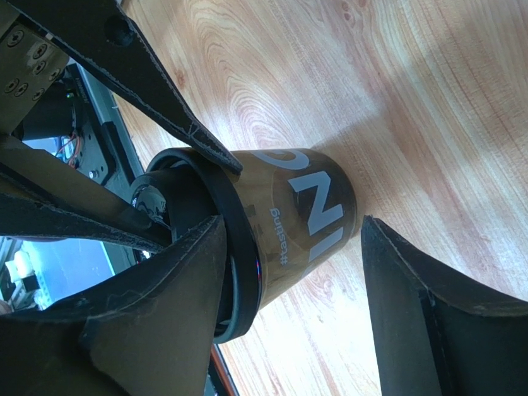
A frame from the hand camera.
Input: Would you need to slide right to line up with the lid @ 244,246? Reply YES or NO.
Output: NO
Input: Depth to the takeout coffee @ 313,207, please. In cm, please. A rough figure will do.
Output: 19 centimeters
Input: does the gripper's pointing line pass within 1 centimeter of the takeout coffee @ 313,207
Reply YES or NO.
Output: NO
